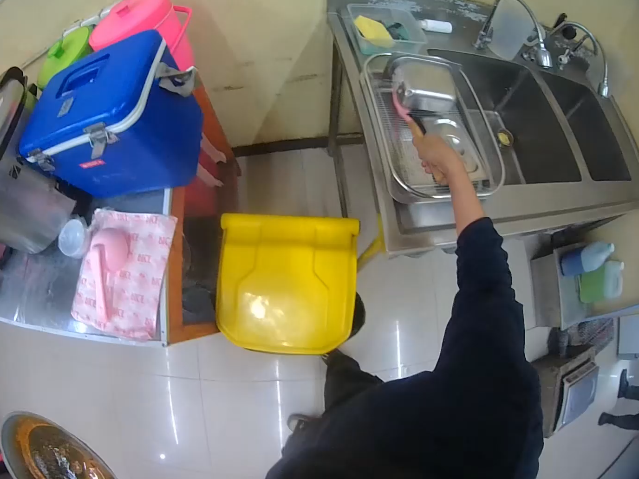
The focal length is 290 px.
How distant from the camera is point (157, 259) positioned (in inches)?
20.04

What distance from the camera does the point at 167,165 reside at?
1.557 feet

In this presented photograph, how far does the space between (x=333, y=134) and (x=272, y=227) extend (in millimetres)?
683

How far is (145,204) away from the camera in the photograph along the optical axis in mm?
555

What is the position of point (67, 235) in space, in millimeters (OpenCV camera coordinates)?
(-591, 2, 485)

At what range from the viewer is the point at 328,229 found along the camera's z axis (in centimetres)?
81.5

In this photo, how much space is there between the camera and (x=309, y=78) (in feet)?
3.247

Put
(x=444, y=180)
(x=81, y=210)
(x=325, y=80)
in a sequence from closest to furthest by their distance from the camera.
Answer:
(x=444, y=180)
(x=81, y=210)
(x=325, y=80)

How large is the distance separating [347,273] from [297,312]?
168 mm

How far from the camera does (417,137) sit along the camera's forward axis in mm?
475

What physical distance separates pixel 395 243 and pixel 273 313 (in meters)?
0.392

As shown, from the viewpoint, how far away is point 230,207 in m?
1.293

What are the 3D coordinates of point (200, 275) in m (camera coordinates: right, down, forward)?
(-0.521, 0.164, 1.183)

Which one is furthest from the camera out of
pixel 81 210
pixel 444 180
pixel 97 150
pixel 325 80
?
pixel 325 80

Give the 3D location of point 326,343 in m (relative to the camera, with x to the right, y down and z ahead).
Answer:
(0.026, 0.282, 0.749)

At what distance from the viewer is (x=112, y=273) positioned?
50.4 centimetres

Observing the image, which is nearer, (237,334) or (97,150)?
(97,150)

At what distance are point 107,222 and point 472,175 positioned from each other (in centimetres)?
83.1

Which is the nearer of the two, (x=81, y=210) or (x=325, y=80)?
(x=81, y=210)

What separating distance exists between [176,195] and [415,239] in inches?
20.43

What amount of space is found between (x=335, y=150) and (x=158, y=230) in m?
0.996

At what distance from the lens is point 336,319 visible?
74.9 cm
